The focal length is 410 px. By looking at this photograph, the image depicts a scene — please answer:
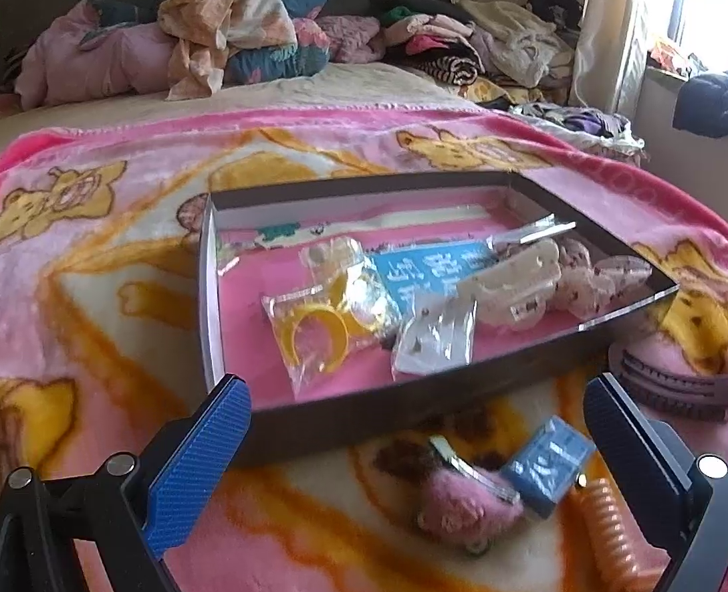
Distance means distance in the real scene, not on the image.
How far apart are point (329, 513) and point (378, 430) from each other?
45mm

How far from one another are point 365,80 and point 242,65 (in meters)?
0.367

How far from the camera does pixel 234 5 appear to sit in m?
0.914

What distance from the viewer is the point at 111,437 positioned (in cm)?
17.1

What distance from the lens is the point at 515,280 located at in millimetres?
239

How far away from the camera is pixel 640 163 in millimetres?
1239

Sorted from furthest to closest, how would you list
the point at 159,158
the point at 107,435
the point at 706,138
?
the point at 706,138 > the point at 159,158 > the point at 107,435

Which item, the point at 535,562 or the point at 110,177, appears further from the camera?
the point at 110,177

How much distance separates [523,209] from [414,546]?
0.337 metres

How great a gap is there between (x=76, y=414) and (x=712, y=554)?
9.93 inches

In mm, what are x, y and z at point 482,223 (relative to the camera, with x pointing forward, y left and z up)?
(371, -111, 68)

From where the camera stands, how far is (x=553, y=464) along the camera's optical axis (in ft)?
0.519

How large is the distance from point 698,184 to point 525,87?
2.858 ft

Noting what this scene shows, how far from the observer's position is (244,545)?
0.142 m

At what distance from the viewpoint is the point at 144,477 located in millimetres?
70

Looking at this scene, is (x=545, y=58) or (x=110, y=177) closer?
(x=110, y=177)

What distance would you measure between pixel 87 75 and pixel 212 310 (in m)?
1.241

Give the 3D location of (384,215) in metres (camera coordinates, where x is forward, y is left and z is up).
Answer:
(0.365, -0.018, 0.072)

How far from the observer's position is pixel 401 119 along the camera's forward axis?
2.310 feet

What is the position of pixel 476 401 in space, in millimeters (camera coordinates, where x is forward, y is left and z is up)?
(200, -56, -55)

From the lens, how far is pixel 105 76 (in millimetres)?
930

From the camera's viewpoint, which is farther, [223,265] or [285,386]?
[223,265]

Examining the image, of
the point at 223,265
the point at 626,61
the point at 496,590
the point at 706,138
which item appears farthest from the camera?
the point at 626,61
